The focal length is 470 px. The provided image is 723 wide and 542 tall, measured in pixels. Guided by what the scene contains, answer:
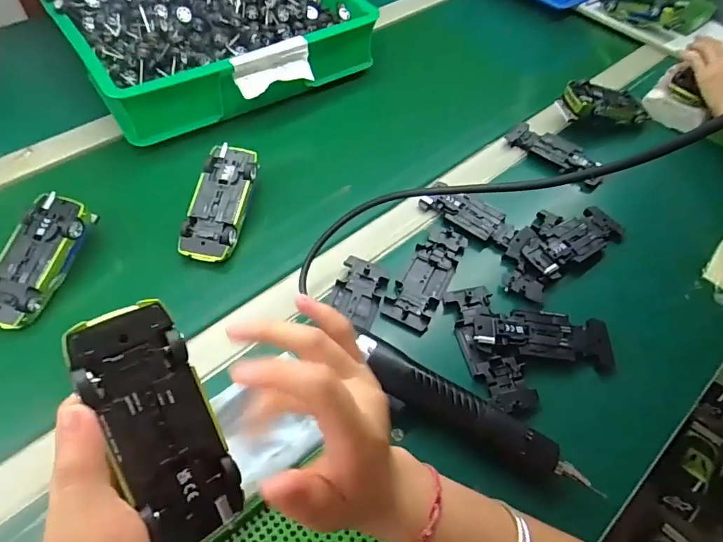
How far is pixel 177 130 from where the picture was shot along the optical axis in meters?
0.59

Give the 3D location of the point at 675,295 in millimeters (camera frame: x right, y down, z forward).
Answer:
(330, 25, 496)

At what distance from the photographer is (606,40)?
0.83 metres

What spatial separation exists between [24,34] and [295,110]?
1.493 feet

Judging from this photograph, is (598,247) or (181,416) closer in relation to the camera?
(181,416)

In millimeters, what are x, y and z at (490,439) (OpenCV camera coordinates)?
(100, 130, 365)

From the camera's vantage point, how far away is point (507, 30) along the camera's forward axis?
1.02 meters

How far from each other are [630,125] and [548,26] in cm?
40.8

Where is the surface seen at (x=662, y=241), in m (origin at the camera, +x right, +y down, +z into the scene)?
(0.336, -0.032, 0.528)

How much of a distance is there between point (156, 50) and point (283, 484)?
1.920 ft

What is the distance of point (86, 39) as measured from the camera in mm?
570

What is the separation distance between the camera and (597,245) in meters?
0.50

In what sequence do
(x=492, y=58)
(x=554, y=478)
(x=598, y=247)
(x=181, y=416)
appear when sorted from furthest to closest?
(x=492, y=58) > (x=598, y=247) > (x=554, y=478) > (x=181, y=416)

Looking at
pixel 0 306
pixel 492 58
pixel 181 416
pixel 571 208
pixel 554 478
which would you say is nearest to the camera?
pixel 181 416

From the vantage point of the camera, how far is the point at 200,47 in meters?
0.59

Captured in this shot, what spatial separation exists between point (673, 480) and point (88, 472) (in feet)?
2.15

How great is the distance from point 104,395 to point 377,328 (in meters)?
0.27

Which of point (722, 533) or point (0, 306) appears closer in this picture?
point (0, 306)

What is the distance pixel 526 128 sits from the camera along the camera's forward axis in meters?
0.63

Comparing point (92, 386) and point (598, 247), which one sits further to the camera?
point (598, 247)

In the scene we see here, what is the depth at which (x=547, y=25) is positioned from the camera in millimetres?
936

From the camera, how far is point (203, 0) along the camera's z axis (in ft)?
2.00

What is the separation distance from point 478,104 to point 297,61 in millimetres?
283
